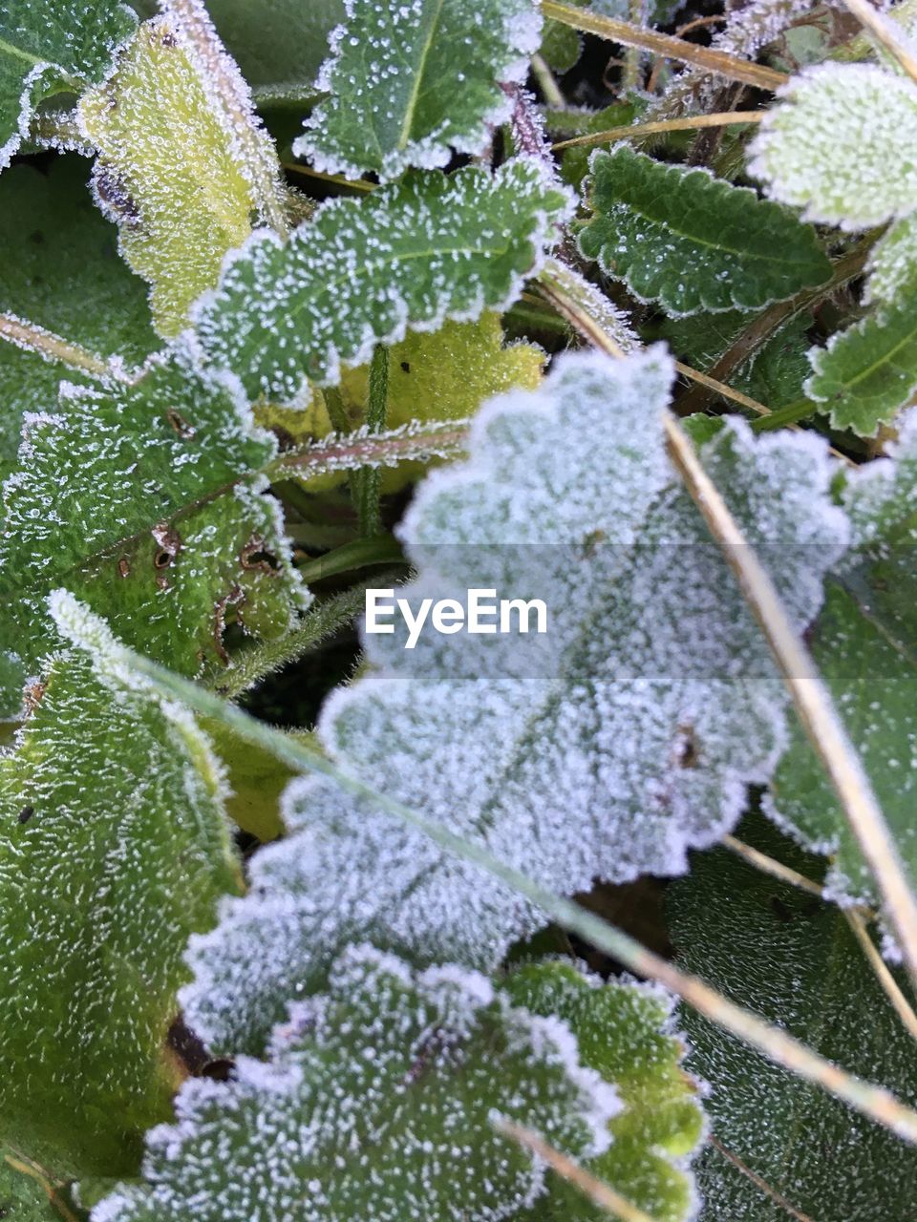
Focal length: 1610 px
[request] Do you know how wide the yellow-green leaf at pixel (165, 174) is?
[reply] 18 mm
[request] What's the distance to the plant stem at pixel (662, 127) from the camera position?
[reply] 209 mm
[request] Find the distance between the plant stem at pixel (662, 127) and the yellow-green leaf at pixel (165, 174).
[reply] 64 mm
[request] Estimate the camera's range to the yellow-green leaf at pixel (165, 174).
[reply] 204 mm
